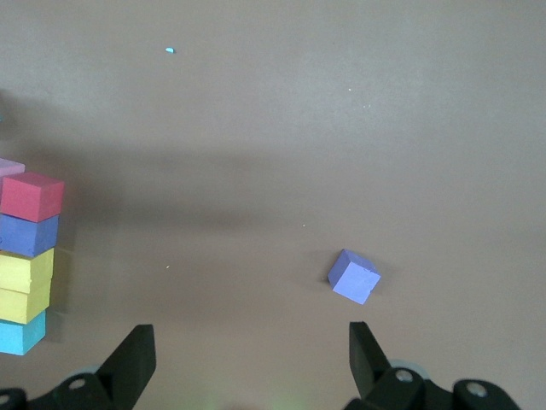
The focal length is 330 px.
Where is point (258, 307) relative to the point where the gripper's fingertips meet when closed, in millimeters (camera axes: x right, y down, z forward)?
(-19, 130, 453)

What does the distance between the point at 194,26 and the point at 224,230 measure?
32.9 centimetres

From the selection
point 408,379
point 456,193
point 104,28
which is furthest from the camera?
point 456,193

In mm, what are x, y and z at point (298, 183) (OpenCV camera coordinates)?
(39, -39, 558)

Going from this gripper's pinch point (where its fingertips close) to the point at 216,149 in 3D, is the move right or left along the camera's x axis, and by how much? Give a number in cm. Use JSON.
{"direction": "left", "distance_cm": 8.7}

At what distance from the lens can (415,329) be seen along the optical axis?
0.620 metres

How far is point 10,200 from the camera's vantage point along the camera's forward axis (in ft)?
1.687

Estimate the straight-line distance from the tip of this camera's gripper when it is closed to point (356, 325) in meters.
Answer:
0.052

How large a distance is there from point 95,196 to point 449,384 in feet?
2.492

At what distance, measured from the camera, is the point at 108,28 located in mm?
505

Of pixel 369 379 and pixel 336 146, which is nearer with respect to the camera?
pixel 369 379

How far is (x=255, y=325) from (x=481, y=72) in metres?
0.575

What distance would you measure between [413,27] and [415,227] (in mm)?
319

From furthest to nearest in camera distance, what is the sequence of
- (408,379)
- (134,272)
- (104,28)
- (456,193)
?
1. (134,272)
2. (456,193)
3. (104,28)
4. (408,379)

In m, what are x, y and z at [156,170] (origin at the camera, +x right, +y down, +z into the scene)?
(-0.201, -0.061, 0.558)

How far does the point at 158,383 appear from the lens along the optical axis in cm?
66.4

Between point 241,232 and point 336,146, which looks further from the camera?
point 241,232

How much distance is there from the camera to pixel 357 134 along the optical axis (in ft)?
1.758

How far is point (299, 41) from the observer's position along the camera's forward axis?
50.4 cm

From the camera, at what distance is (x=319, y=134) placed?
537 millimetres

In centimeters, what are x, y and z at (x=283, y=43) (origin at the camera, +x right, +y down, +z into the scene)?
(1.3, -25.1, 50.5)

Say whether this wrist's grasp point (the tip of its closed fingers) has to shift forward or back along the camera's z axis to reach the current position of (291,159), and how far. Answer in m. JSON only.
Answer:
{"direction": "forward", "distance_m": 0.384}

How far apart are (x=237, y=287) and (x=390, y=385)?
1.728 ft

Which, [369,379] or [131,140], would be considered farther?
[131,140]

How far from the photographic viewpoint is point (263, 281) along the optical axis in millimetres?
604

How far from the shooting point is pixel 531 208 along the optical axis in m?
0.560

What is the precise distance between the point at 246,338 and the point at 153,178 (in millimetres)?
346
